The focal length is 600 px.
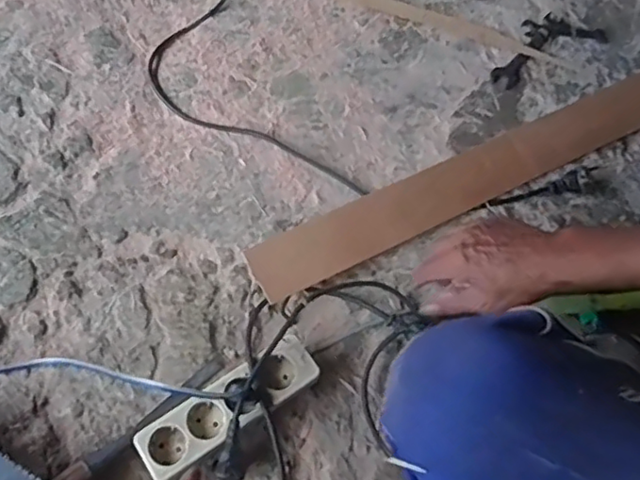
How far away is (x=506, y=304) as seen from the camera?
0.551 m

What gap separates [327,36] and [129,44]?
0.278 meters

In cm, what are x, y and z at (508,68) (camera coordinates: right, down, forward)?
(26.0, -24.0, 85.7)

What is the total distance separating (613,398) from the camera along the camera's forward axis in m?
0.362

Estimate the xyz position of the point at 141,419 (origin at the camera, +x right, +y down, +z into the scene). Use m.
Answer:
(-0.193, 0.192, 0.634)

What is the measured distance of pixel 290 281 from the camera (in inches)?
27.49

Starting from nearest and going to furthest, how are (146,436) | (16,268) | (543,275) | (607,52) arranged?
(543,275) < (146,436) < (16,268) < (607,52)

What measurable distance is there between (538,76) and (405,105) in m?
0.198

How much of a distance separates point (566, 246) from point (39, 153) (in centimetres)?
60.5

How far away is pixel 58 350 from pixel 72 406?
6.4cm

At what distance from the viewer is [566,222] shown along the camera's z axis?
31.05 inches

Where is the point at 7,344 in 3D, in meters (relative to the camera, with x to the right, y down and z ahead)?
(-0.347, 0.116, 0.637)

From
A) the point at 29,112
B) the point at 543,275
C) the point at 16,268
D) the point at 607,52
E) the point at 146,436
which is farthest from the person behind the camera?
the point at 607,52

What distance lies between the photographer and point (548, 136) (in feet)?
2.677

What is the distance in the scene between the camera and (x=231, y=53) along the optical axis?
81.2cm

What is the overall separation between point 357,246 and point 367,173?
0.100 metres

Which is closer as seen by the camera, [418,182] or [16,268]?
[16,268]

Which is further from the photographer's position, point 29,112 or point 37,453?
point 29,112

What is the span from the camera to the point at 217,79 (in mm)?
799

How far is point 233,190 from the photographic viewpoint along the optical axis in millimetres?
745

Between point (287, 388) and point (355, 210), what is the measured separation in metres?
0.242

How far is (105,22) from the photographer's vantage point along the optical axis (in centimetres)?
80.8

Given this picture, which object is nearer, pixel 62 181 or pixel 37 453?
pixel 37 453
